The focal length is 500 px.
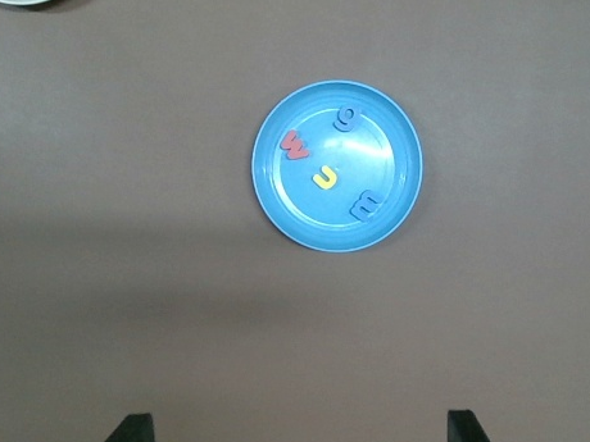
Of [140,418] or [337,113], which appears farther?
[337,113]

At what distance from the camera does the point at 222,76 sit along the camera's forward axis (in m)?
0.596

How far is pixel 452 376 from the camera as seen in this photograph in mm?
609

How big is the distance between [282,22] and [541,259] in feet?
1.384

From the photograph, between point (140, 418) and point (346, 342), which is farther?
point (346, 342)

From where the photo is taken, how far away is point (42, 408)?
0.651 m

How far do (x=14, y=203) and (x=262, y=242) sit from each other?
0.304 meters

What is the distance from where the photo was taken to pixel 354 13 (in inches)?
22.73

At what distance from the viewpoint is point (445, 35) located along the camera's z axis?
1.877 feet

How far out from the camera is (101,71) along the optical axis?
1.985 ft

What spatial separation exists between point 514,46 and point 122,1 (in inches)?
18.07

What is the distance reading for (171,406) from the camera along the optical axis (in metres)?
0.639

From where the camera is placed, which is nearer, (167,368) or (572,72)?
(572,72)

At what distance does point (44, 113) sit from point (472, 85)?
1.668 feet

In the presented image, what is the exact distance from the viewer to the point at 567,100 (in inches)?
22.36

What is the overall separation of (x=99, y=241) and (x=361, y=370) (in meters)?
0.361

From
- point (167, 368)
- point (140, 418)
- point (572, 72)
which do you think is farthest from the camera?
point (167, 368)

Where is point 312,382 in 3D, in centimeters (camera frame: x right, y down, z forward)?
(2.3, 20.5, 62.3)

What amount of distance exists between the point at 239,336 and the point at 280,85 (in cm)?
31.0

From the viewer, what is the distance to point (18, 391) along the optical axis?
2.136ft

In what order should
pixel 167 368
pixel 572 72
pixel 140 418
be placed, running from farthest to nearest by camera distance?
pixel 167 368 > pixel 572 72 > pixel 140 418

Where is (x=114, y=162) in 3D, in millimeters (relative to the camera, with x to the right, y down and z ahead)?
(-214, -70, 615)

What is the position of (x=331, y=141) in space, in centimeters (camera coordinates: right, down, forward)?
(4.4, -9.4, 58.9)
